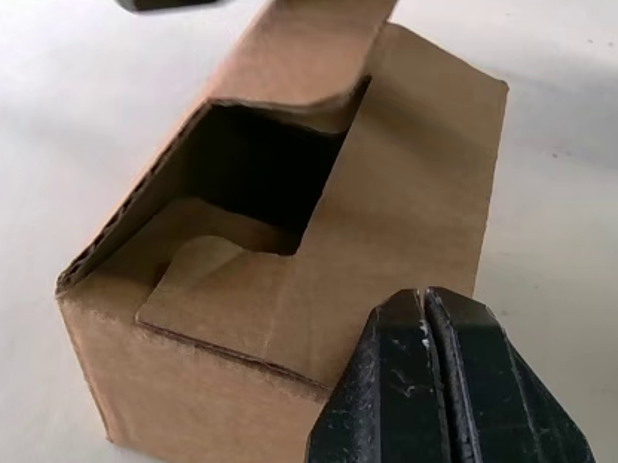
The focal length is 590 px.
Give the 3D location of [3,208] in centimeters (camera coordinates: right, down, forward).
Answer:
(-9.1, -0.7, 18.4)

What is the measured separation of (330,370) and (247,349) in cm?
1.3

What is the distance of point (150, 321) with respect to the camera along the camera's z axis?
3.71 inches

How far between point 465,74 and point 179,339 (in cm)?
10.3

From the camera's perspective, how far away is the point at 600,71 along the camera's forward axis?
292mm

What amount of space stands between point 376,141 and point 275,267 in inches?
1.68

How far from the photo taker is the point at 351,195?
11.1 cm

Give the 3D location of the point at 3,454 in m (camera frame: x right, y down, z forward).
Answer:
(-0.068, 0.050, 0.135)

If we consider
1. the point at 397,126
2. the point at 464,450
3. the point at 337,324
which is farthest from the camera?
the point at 397,126

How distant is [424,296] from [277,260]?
0.027 metres

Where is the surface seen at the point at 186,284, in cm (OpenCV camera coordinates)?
(-2.0, 0.9, 9.7)

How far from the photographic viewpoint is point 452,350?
0.233 feet

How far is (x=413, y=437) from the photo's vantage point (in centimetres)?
5.9

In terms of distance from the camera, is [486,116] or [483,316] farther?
[486,116]

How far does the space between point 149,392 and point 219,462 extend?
0.027 m

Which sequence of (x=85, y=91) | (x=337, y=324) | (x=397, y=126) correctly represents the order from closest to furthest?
(x=337, y=324) < (x=397, y=126) < (x=85, y=91)

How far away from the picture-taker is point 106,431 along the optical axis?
0.140m

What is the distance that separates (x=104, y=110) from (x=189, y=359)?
5.85 inches

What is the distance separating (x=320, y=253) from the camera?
3.92 inches

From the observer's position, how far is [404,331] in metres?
0.076

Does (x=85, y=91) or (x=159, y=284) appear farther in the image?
(x=85, y=91)

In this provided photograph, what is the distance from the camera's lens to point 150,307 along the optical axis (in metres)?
0.095

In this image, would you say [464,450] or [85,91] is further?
[85,91]
